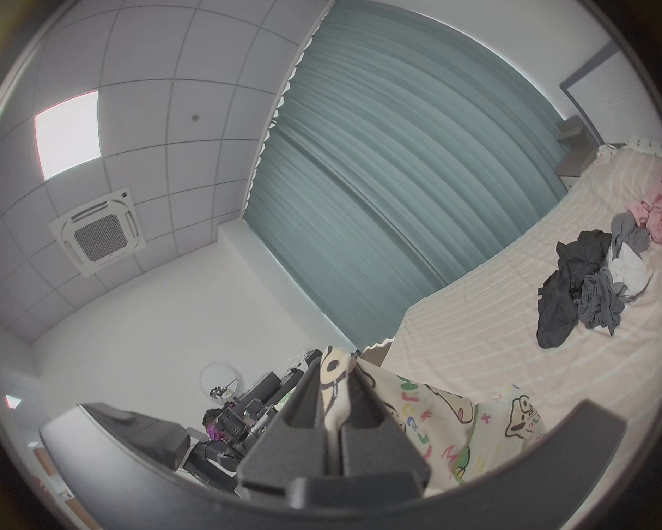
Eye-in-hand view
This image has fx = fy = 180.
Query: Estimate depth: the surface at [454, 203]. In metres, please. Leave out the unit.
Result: 1.21
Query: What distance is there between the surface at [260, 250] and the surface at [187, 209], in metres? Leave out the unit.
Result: 1.22
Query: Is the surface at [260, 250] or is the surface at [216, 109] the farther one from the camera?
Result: surface at [260, 250]
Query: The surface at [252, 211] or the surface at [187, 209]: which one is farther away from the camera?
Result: surface at [252, 211]
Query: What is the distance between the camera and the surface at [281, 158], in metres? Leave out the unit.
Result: 1.95
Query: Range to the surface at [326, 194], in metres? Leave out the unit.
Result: 1.82
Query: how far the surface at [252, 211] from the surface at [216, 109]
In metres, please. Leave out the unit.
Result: 1.62
